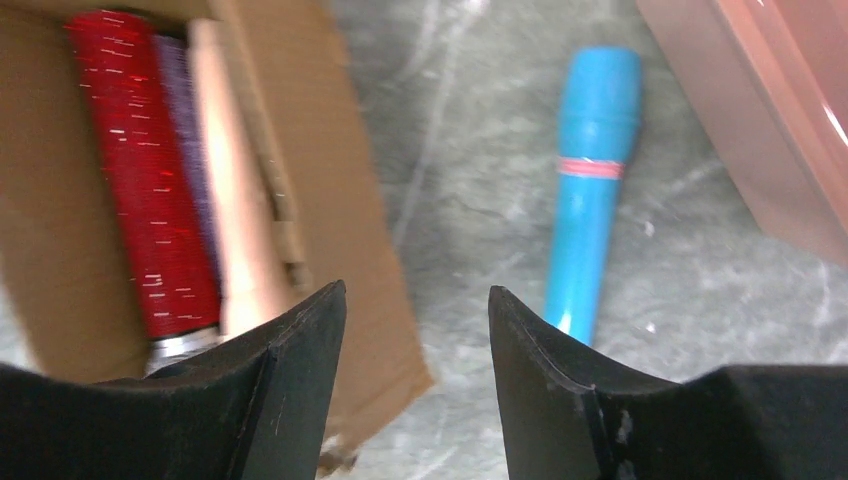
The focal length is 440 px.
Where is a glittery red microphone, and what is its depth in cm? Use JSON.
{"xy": [113, 40], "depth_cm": 24.5}
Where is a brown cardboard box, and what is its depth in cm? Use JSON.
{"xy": [63, 269], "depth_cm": 25.1}
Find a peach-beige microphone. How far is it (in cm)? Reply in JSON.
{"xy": [254, 279], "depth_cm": 24.5}
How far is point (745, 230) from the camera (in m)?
0.27
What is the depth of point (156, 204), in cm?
24.7
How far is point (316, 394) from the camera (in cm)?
11.2
